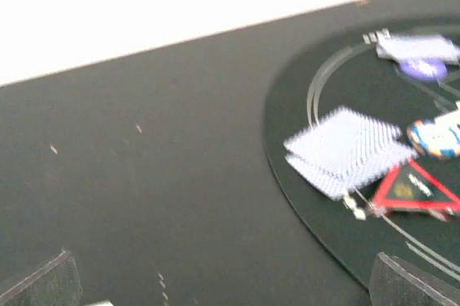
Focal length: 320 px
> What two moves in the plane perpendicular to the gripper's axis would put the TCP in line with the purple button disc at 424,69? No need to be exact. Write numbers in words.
twenty-two centimetres to the right, one centimetre up
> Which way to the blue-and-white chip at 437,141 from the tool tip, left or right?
right
